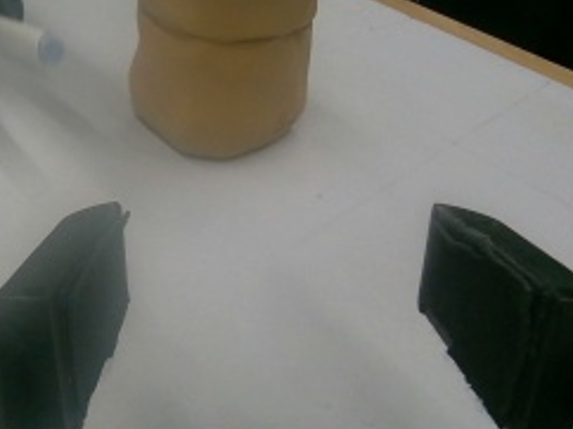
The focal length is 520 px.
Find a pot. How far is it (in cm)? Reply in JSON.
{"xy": [226, 53], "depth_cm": 20.1}
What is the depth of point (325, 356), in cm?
16.8
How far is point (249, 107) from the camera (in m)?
0.22
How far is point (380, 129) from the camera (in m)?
0.28
